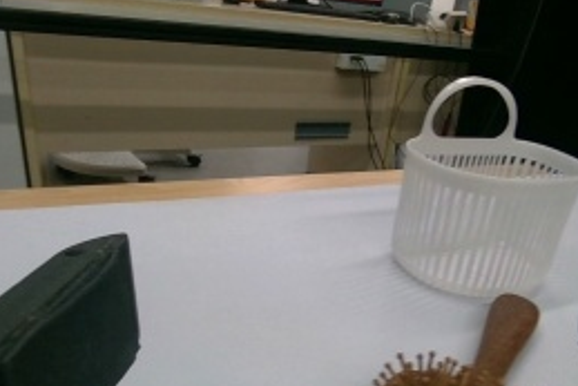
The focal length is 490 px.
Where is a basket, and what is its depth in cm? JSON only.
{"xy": [489, 188], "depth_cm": 30.5}
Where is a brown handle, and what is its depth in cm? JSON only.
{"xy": [509, 320], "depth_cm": 29.7}
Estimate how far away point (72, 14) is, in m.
0.96
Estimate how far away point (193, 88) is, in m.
1.41
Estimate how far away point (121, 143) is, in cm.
141.3
